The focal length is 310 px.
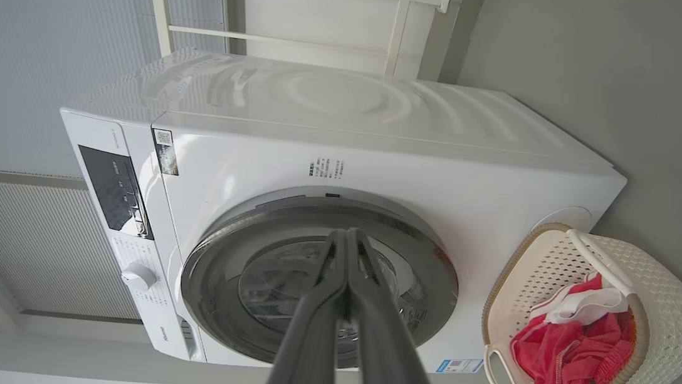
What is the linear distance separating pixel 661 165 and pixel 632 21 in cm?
26.3

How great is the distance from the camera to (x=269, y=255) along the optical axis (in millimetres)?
496

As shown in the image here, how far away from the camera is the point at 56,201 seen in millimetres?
1397

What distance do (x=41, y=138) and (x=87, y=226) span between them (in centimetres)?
45.7

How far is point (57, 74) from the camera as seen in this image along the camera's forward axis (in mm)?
1170

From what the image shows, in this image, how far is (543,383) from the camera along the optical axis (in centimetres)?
44.7

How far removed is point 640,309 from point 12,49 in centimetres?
183.2

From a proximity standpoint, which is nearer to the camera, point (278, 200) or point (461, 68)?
point (278, 200)

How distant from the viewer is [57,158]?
4.316 ft

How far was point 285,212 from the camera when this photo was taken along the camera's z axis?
42.3cm

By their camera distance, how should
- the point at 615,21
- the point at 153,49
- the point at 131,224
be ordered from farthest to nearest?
the point at 153,49, the point at 615,21, the point at 131,224

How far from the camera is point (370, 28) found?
1226 millimetres

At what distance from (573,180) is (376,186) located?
288 millimetres

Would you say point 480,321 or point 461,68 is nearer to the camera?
point 480,321

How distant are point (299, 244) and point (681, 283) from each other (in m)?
0.514

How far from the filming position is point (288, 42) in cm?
122.6

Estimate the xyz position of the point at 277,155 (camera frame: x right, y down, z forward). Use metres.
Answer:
(-0.087, -0.049, 0.423)

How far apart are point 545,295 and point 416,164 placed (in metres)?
0.336

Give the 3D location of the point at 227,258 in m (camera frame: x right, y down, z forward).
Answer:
(-0.178, 0.104, 0.473)

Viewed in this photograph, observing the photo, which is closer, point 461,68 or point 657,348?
point 657,348

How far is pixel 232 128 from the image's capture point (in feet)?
1.386

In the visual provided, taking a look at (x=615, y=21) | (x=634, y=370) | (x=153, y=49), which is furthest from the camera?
(x=153, y=49)

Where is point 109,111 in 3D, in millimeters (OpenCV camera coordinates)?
(-325, -113, 428)
